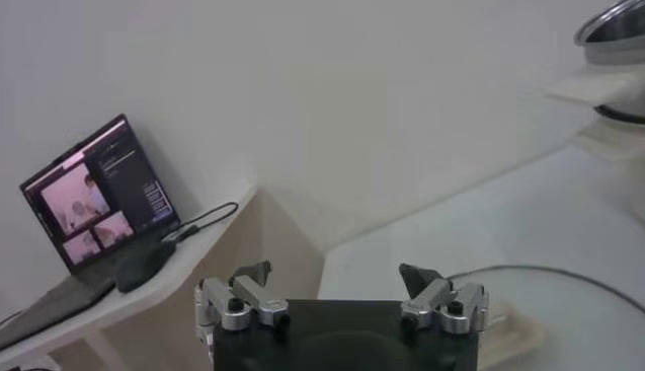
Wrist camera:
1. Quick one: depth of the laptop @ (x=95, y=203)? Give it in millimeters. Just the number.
748
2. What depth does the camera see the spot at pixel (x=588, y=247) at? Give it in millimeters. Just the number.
379
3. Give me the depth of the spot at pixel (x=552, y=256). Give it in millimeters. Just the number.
397
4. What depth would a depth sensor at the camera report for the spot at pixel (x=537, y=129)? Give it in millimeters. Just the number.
588
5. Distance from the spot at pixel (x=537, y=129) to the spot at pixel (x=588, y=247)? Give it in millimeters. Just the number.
281
